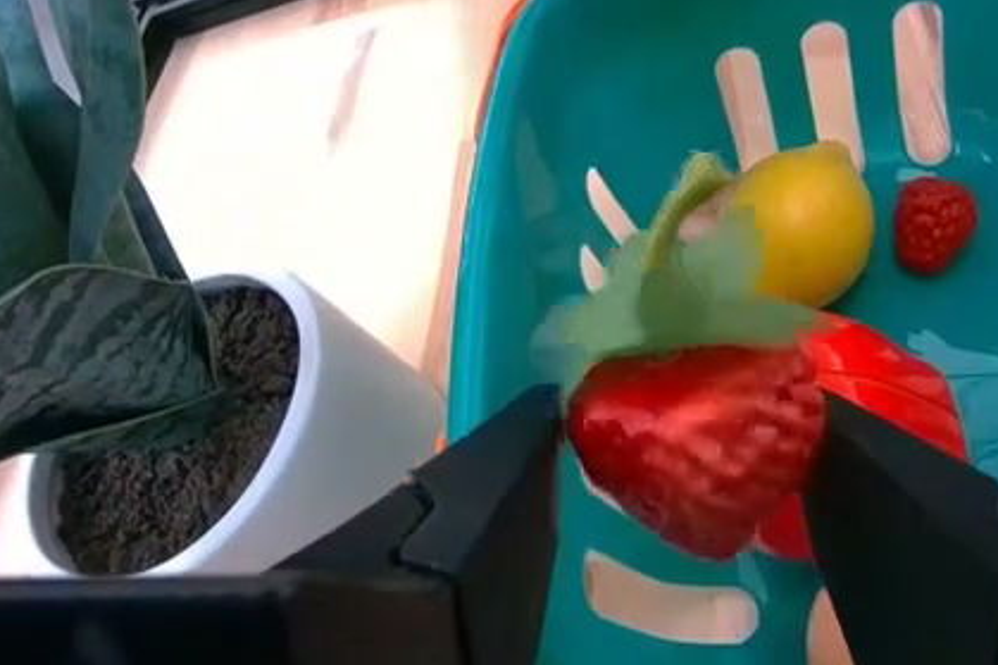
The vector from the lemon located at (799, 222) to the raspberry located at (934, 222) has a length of 4.3 cm.
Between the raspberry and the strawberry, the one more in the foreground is the strawberry.
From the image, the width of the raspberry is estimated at 2.2 cm.
